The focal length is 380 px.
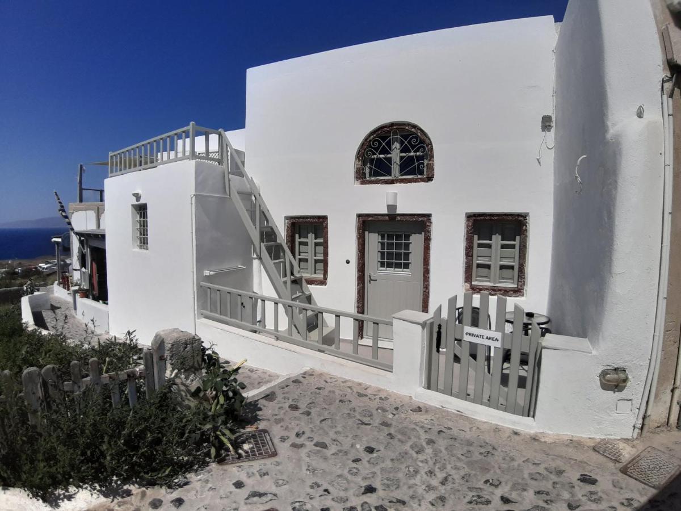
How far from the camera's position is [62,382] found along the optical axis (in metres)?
3.06

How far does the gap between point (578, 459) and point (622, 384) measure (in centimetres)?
74

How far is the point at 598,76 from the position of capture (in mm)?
3631

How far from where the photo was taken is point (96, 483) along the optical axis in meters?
2.81

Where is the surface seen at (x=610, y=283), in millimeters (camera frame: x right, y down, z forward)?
(2347, 244, 3277)

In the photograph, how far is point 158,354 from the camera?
11.2 feet

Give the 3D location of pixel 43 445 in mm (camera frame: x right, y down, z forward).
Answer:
(-2112, 1349, 2684)

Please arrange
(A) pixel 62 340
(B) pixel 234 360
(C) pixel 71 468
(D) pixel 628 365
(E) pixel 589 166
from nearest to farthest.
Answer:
(C) pixel 71 468
(D) pixel 628 365
(E) pixel 589 166
(A) pixel 62 340
(B) pixel 234 360

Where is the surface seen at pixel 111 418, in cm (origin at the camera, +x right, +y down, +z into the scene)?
(-175, 125, 289)

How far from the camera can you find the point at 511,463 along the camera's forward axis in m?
3.13

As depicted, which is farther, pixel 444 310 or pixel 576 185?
pixel 444 310

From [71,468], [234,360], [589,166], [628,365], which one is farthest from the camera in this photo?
[234,360]

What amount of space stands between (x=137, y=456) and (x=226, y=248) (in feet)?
16.2

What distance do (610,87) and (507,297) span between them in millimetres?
3569

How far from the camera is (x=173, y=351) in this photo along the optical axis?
401 centimetres

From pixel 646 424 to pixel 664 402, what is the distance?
0.89ft

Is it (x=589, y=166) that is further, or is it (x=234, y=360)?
(x=234, y=360)

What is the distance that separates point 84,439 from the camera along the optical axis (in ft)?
9.05

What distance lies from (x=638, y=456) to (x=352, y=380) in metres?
2.84

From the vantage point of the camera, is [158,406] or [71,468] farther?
[158,406]

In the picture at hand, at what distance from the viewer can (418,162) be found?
22.0 ft

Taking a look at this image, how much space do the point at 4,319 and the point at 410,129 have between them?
25.1 feet

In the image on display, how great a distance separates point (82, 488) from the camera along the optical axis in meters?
2.76
